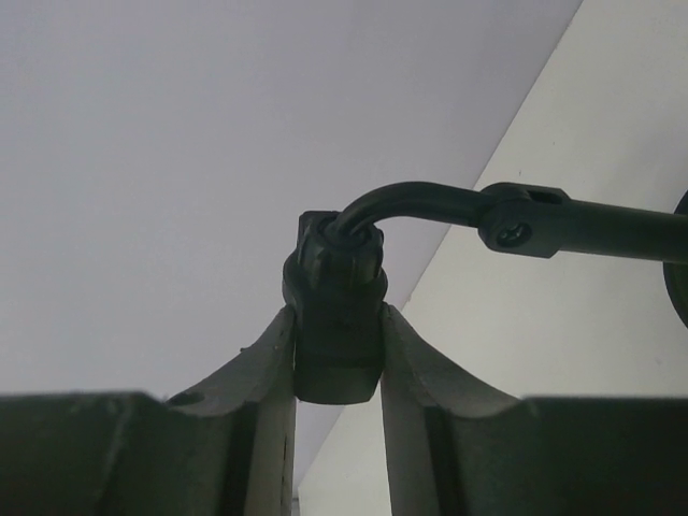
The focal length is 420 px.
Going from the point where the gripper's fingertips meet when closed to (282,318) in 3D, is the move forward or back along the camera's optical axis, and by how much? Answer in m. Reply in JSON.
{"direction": "back", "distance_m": 0.023}

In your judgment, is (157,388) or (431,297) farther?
(157,388)

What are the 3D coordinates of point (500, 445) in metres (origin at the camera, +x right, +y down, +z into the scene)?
(0.014, 0.016, 0.037)

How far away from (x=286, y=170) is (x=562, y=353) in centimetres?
25.7

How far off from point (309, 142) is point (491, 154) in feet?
0.553

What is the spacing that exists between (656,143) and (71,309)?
51.8 cm

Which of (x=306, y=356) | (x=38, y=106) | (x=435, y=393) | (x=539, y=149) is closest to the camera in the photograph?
(x=435, y=393)

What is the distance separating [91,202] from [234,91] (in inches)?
6.18

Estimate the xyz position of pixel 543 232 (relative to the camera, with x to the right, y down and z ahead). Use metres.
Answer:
(0.060, -0.009, 0.126)

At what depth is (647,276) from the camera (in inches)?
9.55

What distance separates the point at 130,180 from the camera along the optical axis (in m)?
0.338

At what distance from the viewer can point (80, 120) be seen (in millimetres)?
298

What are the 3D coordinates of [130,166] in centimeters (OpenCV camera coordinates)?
(-17.0, -7.7, 33.0)

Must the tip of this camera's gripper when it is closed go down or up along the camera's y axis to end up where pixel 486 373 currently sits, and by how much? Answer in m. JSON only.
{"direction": "down", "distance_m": 0.081}

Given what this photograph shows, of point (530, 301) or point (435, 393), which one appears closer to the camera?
point (435, 393)

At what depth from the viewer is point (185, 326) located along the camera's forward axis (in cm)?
48.5

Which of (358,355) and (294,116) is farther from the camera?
(294,116)

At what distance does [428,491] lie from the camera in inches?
2.53

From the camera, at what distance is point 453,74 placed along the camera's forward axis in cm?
32.1

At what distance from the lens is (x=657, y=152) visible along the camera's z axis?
242mm

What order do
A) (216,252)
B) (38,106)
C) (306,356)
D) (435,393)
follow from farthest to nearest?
1. (216,252)
2. (38,106)
3. (306,356)
4. (435,393)

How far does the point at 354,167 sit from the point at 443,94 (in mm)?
93

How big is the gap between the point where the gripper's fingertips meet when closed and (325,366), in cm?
3.4

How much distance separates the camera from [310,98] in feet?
1.034

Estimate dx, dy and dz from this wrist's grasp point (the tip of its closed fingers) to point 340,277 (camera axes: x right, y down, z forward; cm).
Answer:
(0.0, -1.3, -1.7)

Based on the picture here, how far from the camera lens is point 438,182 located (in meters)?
0.395

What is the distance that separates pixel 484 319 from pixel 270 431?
33.7 cm
